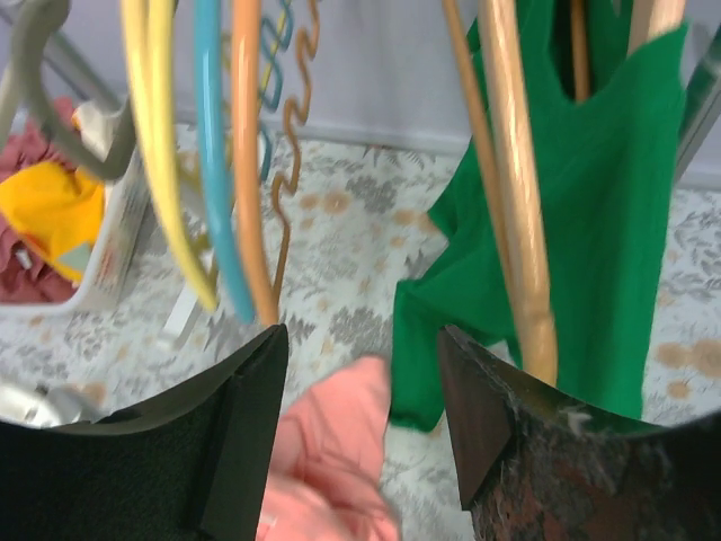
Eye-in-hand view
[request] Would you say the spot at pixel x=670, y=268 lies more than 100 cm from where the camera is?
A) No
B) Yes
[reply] A
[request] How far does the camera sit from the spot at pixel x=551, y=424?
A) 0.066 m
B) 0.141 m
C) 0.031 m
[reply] A
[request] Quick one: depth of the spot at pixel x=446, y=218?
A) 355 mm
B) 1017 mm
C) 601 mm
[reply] C
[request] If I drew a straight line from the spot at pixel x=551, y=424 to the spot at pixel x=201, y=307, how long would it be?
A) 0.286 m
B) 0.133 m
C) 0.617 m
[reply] C
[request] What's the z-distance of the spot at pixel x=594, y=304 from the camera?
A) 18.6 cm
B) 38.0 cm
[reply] A
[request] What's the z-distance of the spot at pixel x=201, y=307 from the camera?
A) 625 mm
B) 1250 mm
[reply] A
